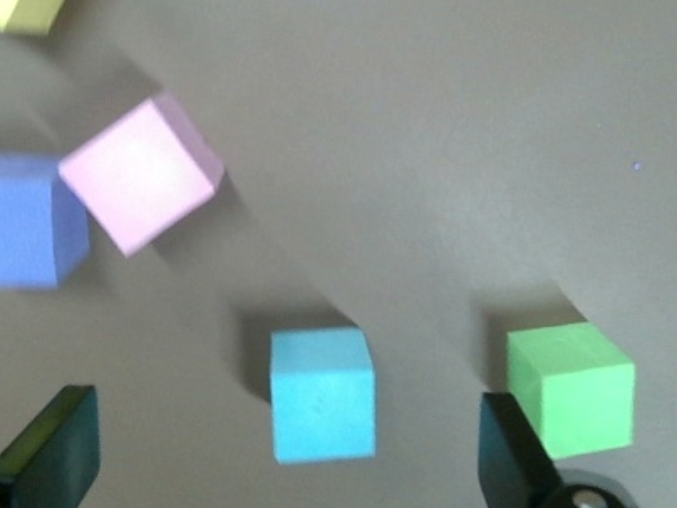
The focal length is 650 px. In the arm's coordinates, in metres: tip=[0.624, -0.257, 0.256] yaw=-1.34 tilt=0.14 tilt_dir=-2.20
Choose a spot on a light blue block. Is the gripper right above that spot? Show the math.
Light blue block: pixel (319, 366)
Spot straight below the gripper: (276, 198)
Offset right in the image ~ 0.022 m
Offset up in the image ~ -0.096 m
Image right, in the arm's axes = (cos(yaw), sin(yaw)) = (cos(-1.34), sin(-1.34)) = (0.229, -0.973)
Image up, in the arm's axes = (-sin(yaw), cos(yaw)) = (0.973, 0.229)
Move = offset right * image right + offset up * image up = 0.022 * (0.229, -0.973) + (-0.096) * (0.973, 0.229) = (-0.088, -0.043) m
Target = tip + move = (0.624, -0.257) + (-0.088, -0.043) = (0.536, -0.300) m
Distance to move = sqrt((-0.088)**2 + (-0.043)**2) = 0.098 m
Lined up (within 0.02 m)? 0.098 >= 0.02, so no
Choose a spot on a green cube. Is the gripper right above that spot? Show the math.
Green cube: pixel (568, 374)
Spot straight below the gripper: (276, 198)
Offset right in the image ~ 0.175 m
Offset up in the image ~ -0.106 m
Image right, in the arm's axes = (cos(yaw), sin(yaw)) = (cos(-1.34), sin(-1.34)) = (0.229, -0.973)
Image up, in the arm's axes = (-sin(yaw), cos(yaw)) = (0.973, 0.229)
Move = offset right * image right + offset up * image up = 0.175 * (0.229, -0.973) + (-0.106) * (0.973, 0.229) = (-0.063, -0.195) m
Target = tip + move = (0.624, -0.257) + (-0.063, -0.195) = (0.561, -0.452) m
Distance to move = sqrt((-0.063)**2 + (-0.195)**2) = 0.205 m
Lined up (within 0.02 m)? 0.205 >= 0.02, so no
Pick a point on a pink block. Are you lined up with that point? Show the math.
Pink block: pixel (148, 171)
Spot straight below the gripper: (276, 198)
Offset right in the image ~ -0.069 m
Offset up in the image ~ 0.031 m
Image right, in the arm's axes = (cos(yaw), sin(yaw)) = (cos(-1.34), sin(-1.34)) = (0.229, -0.973)
Image up, in the arm's axes = (-sin(yaw), cos(yaw)) = (0.973, 0.229)
Move = offset right * image right + offset up * image up = -0.069 * (0.229, -0.973) + 0.031 * (0.973, 0.229) = (0.014, 0.074) m
Target = tip + move = (0.624, -0.257) + (0.014, 0.074) = (0.638, -0.183) m
Distance to move = sqrt(0.014**2 + 0.074**2) = 0.075 m
Lined up (within 0.02 m)? 0.075 >= 0.02, so no
